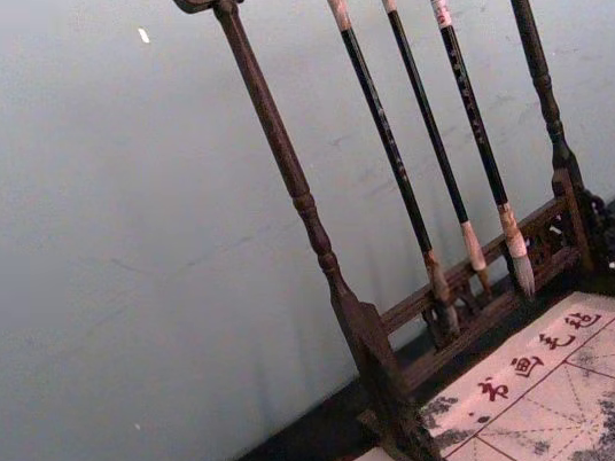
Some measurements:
real distance the spot at pixel (48, 258) to the spot at pixel (201, 129) (cm)	15.3
estimated depth of the spot at pixel (445, 335) (cm)	30.2
the spot at pixel (485, 352) camera distance (cm)	31.7
the spot at pixel (246, 116) range from camera (cm)	36.9
3D dist the spot at pixel (94, 1) to the spot at pixel (445, 335) (cm)	33.6
